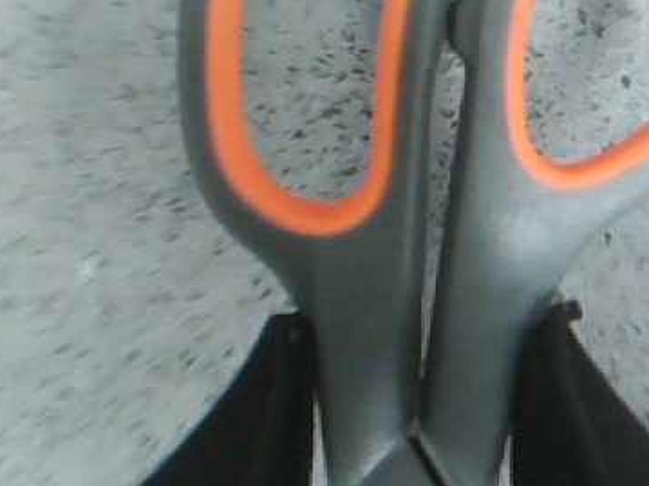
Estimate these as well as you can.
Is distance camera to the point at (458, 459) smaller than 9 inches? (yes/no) yes
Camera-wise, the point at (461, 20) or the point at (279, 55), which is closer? the point at (461, 20)
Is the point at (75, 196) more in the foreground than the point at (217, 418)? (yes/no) no
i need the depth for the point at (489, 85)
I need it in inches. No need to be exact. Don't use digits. four inches
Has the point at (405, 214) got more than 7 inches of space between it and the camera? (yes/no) no
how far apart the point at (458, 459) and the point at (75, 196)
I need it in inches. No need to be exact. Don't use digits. five inches
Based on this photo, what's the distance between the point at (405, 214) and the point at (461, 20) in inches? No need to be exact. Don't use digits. one inch
